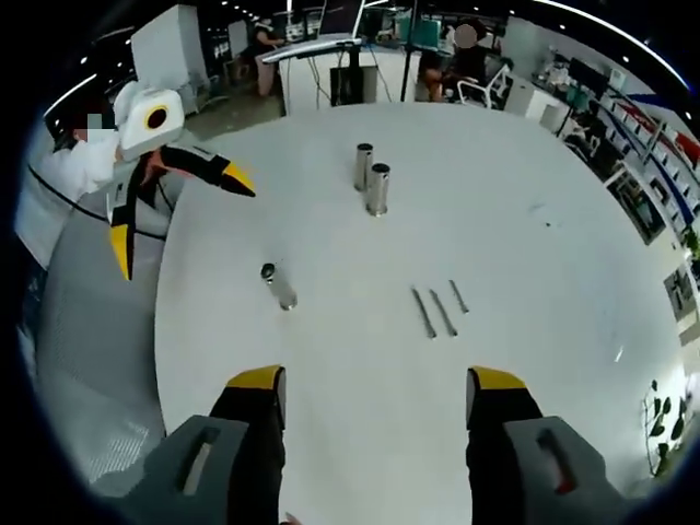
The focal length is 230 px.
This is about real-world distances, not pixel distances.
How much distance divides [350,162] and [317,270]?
0.648 ft

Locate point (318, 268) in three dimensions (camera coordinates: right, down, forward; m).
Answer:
(-0.047, 0.001, 0.237)

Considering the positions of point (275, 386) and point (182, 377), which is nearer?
point (275, 386)

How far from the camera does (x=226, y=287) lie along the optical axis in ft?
0.726

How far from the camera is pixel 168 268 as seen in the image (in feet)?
0.753

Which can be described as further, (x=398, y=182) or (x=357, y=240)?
(x=398, y=182)

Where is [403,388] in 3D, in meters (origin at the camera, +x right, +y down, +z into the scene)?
(0.033, 0.104, 0.178)

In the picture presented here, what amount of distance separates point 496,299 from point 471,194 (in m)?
0.169

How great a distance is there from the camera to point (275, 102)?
233.0cm

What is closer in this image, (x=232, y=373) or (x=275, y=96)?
(x=232, y=373)

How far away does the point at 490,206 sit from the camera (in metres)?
0.299

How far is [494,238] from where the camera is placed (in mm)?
266

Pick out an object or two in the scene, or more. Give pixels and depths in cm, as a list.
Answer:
- cotter pins [440,308]: 21.7 cm

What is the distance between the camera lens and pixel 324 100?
156.0 cm

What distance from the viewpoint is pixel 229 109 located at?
2.369m

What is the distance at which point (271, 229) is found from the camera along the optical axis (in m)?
0.263

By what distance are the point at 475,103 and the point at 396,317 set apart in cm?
242.7

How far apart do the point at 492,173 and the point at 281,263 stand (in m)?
0.377
